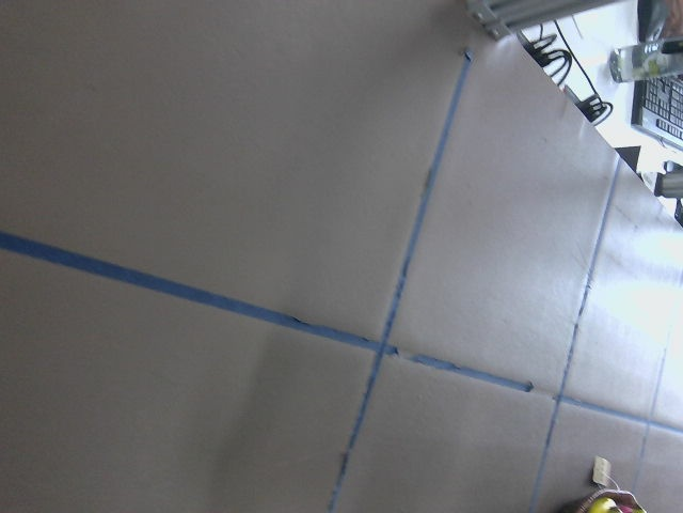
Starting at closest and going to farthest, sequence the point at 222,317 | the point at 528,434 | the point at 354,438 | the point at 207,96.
the point at 207,96, the point at 222,317, the point at 354,438, the point at 528,434

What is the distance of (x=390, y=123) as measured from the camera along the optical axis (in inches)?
19.45

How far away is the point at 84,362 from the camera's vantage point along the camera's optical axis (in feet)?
1.114

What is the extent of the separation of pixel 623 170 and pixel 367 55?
0.576 m

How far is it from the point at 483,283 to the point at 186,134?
0.415 m

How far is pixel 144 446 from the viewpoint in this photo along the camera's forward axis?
1.226 feet

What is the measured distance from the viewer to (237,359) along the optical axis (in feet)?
1.365

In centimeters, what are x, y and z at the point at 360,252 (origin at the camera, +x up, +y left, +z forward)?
(0.6, -1.8, 49.0)

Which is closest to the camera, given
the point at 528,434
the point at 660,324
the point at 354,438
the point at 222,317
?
the point at 222,317

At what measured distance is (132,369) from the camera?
361 millimetres

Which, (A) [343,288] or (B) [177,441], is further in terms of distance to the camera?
(A) [343,288]

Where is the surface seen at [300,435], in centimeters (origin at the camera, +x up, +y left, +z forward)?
(-16.7, 3.9, 47.0)

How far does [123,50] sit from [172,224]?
0.398ft

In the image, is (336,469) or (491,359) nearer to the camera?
(336,469)

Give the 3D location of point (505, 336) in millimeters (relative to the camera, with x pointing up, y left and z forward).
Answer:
(-105, -222, 676)

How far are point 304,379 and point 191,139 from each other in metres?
0.237

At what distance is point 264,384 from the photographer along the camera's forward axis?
437mm

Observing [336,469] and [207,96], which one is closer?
[207,96]

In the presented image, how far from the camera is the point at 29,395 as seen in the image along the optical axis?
0.321 metres

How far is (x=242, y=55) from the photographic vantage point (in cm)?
38.7

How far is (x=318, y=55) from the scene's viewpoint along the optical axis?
431 millimetres

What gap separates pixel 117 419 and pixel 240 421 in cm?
10.4

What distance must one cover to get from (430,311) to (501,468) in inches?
11.56
